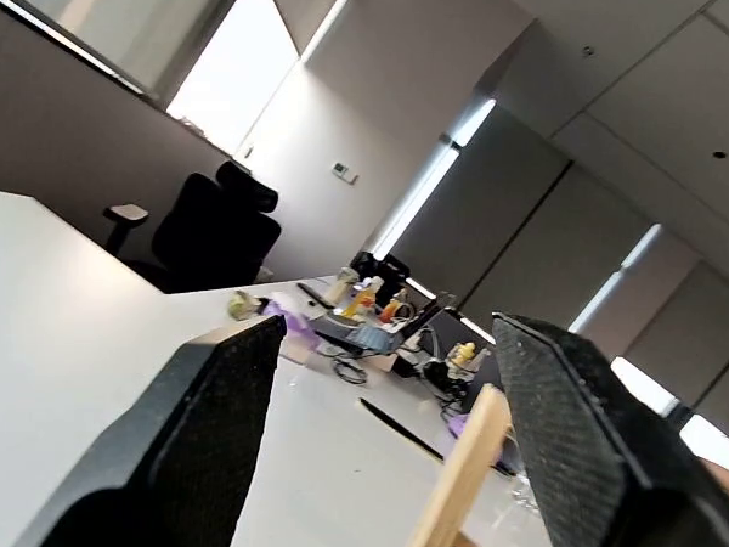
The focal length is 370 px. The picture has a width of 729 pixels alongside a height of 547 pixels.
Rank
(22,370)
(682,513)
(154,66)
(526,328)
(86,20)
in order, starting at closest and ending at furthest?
(682,513) < (526,328) < (22,370) < (86,20) < (154,66)

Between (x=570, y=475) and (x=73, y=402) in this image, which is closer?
(x=570, y=475)

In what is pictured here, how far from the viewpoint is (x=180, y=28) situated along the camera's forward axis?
1.56 m

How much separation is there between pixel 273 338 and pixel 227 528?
0.04 metres

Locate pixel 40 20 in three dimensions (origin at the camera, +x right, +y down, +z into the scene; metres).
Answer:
(-0.908, -0.709, 1.095)

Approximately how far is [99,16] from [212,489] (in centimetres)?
169.3

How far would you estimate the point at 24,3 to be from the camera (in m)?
1.05

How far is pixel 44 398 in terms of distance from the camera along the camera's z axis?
310 millimetres

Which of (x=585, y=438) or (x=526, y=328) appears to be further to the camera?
(x=526, y=328)

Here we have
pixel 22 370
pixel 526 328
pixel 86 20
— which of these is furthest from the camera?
pixel 86 20

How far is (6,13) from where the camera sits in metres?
0.92

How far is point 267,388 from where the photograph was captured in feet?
0.29

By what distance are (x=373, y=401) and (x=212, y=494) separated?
0.75m

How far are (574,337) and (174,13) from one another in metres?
1.89

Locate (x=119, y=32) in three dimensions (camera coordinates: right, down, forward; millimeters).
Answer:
(-841, -827, 1357)

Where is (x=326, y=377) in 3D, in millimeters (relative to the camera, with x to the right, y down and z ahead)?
(-77, 209, 729)

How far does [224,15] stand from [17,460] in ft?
6.22

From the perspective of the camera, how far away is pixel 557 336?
0.233 feet

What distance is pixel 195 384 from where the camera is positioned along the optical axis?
0.06 metres

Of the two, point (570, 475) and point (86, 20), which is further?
point (86, 20)

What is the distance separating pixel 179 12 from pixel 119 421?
6.244ft

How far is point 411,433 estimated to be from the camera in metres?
0.74

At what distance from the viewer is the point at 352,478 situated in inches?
18.60
